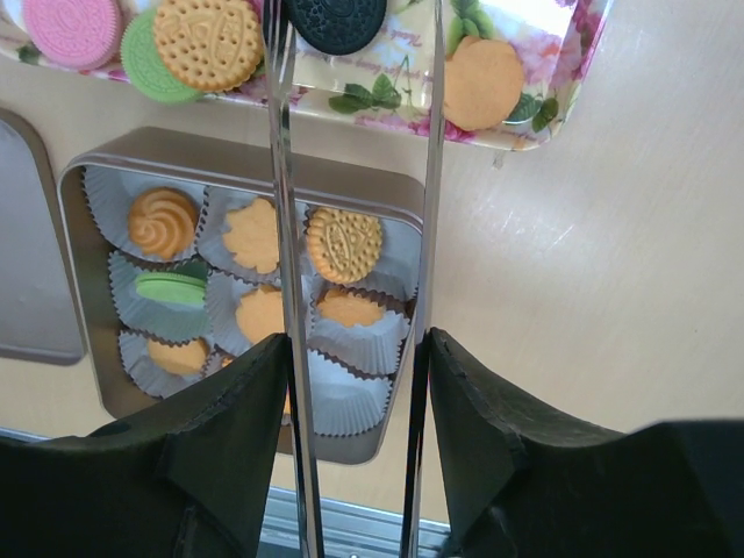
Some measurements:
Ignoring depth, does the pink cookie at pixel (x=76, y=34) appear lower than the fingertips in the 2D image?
No.
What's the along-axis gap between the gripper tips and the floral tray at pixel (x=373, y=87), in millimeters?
146 mm or so.
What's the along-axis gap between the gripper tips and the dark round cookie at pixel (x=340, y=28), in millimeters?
141 mm or so.
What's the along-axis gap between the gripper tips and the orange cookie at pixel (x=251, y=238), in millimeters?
109 mm or so.
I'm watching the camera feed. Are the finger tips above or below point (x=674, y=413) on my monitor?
In the image, the finger tips are above point (x=674, y=413).
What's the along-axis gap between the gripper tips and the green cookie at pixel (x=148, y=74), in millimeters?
134 mm or so.
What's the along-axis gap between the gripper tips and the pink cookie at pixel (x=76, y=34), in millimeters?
147 mm or so.
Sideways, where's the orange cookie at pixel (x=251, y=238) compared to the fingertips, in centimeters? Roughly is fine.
6 cm to the left or so.
